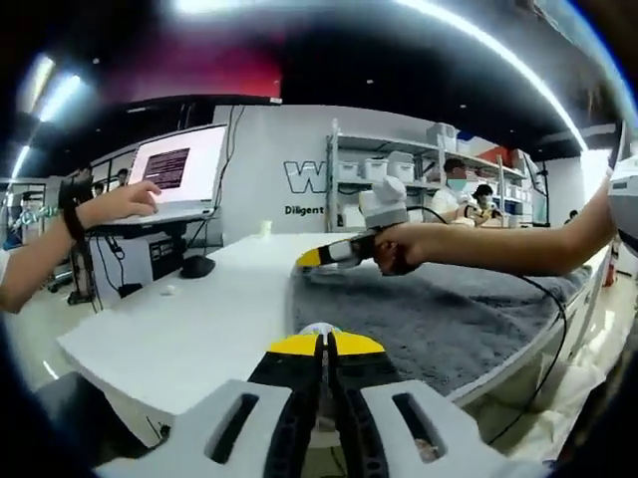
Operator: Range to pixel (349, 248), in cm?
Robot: 30.2 cm.
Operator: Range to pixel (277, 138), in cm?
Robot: 279.1 cm.
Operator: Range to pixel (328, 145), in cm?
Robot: 288.2 cm.
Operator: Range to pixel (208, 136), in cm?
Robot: 46.3 cm.
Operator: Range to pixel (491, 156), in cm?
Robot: 349.9 cm.
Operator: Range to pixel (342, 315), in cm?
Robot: 22.8 cm.
